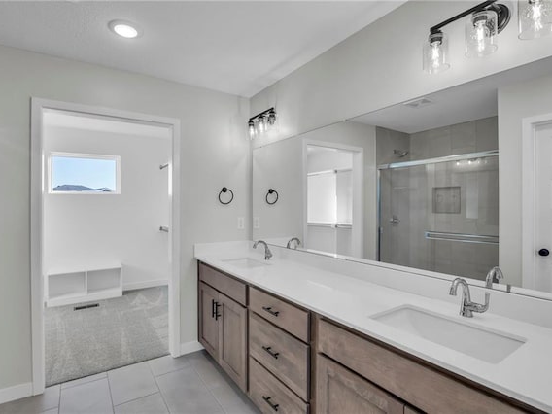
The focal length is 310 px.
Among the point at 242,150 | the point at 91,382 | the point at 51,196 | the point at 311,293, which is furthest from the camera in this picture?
the point at 51,196

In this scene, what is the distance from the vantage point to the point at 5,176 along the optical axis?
6.75 feet

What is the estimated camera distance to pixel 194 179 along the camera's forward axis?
2769mm

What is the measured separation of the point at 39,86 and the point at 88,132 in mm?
2355

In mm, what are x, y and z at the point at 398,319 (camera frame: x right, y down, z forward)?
(552, 505, 1395)

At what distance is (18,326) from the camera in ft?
6.86

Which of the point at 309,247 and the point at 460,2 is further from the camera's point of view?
the point at 309,247

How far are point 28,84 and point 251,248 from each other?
2.17m

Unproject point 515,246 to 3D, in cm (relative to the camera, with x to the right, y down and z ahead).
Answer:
(99, 16, 129)

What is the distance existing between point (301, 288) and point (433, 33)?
1.42 m

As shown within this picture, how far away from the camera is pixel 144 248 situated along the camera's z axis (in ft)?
15.3

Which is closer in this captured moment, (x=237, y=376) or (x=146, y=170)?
(x=237, y=376)

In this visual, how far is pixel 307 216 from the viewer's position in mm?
2398

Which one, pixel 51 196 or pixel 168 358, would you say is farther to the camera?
pixel 51 196

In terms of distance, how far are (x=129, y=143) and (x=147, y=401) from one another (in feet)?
12.0

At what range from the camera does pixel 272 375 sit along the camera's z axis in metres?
1.69

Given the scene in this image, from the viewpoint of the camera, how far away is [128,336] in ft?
9.80

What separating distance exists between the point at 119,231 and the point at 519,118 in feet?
15.3

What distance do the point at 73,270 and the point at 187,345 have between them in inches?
90.3

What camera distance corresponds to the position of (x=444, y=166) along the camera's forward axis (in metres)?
1.53

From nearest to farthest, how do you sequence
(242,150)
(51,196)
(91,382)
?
(91,382), (242,150), (51,196)

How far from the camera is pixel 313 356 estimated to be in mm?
1421

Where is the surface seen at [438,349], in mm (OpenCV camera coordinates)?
(516, 452, 988)
